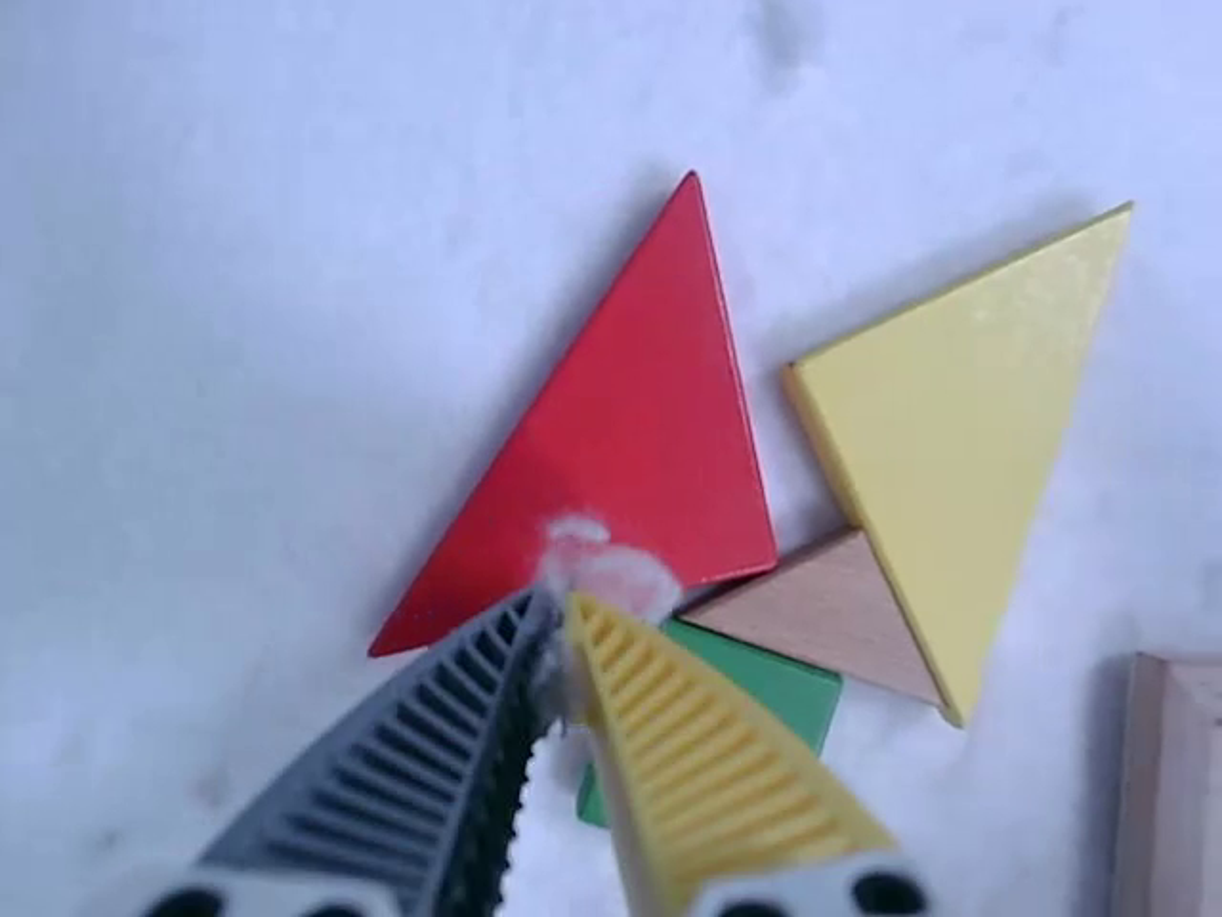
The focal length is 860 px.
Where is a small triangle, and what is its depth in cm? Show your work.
Location: (821, 612)
Edge pixels: (811, 663), (858, 529)
Size in the image = sqrt((858 - 811)**2 + (663 - 529)**2) = 142 px
Actual size ~ 2.3 cm
Distance = focal length * actual size / size in the image = 860 * 2.3 / 142 = 13.9 cm
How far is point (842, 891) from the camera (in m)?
0.076
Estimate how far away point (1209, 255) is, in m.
0.158
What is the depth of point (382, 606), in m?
0.144
